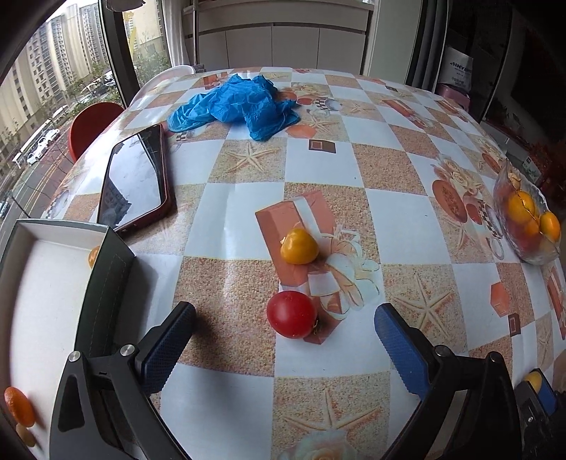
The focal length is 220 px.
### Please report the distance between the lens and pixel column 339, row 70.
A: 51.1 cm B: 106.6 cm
B

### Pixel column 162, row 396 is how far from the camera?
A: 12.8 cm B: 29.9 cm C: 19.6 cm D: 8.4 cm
D

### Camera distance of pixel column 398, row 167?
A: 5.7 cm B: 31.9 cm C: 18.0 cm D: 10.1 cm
C

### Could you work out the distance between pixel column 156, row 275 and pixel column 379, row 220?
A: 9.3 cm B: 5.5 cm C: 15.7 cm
C

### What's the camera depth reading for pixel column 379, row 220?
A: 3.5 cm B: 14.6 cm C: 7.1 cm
B

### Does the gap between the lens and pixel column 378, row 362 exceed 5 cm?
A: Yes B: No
A

